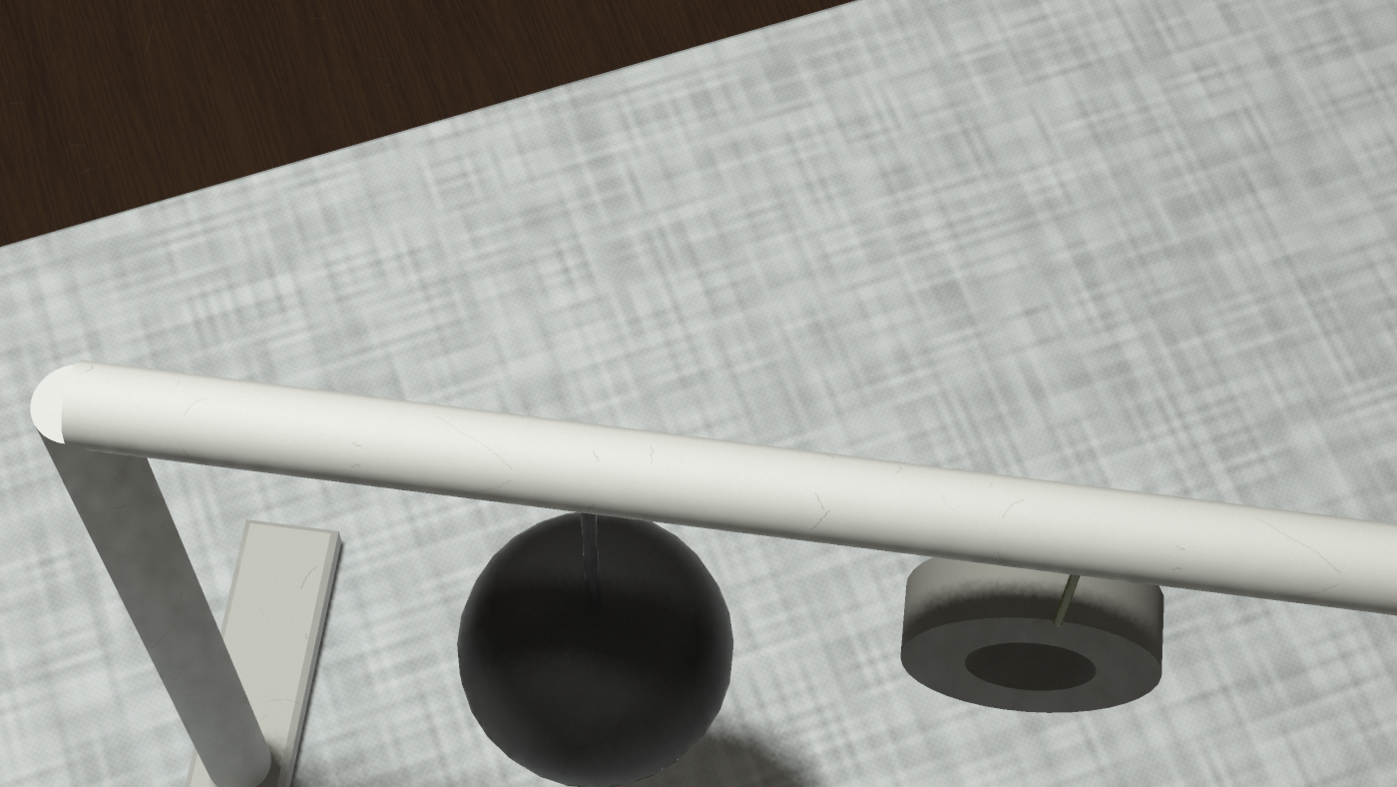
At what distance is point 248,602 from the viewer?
815 millimetres

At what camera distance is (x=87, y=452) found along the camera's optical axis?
22.50 inches

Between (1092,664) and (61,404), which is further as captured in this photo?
(1092,664)

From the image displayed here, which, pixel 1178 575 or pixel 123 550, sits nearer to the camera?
pixel 1178 575

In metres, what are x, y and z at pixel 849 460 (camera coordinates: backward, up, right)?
(-0.559, -0.014, 0.032)

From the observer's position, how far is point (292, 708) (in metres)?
0.800

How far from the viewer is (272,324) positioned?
34.34 inches

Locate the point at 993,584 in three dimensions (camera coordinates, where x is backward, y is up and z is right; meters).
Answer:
(-0.614, -0.045, 0.070)

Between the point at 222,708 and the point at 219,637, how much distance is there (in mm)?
35

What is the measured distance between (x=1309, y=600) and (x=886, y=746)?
0.273 meters

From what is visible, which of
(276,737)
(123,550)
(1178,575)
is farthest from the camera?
(276,737)

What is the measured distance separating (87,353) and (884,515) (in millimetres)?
399

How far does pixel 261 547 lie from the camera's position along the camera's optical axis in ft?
2.701

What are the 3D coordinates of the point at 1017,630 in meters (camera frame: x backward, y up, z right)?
(-0.616, -0.056, 0.075)

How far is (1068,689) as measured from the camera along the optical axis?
0.646 meters

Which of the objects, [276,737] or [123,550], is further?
[276,737]

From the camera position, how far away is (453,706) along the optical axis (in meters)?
0.813

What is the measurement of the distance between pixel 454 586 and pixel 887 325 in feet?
0.559

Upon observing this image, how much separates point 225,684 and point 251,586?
0.103m

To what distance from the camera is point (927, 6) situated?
0.933 meters

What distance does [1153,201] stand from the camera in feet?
2.945

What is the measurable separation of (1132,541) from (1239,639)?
0.954ft

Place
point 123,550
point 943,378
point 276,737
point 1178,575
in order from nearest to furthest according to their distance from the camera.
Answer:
point 1178,575 → point 123,550 → point 276,737 → point 943,378
